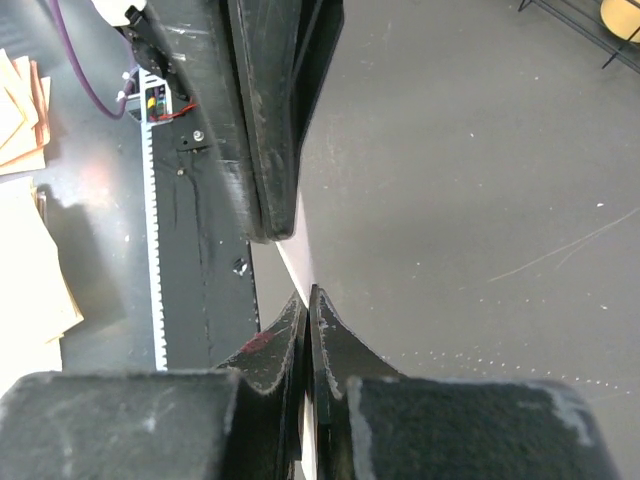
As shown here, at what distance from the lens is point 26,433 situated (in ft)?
0.10

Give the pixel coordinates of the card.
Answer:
(298,245)

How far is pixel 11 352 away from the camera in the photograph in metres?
0.45

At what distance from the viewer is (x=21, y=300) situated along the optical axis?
455 mm

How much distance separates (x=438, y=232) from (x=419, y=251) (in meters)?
0.03

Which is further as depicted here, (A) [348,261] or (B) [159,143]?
(B) [159,143]

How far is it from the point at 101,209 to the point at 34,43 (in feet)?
0.97

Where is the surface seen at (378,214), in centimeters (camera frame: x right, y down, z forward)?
(6.9, -3.4, 46.3)

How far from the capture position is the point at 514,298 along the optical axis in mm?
425

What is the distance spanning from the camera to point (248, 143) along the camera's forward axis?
92 mm

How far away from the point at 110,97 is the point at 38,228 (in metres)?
0.21

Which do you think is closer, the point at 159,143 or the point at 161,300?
the point at 161,300

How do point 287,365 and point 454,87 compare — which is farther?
point 454,87

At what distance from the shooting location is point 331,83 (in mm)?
503

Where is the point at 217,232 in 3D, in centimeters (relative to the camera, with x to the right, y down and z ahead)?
(-12.6, -1.3, 48.1)

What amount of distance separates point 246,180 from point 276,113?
1.8 centimetres

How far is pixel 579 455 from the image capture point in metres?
0.03

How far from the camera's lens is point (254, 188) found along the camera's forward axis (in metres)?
0.10
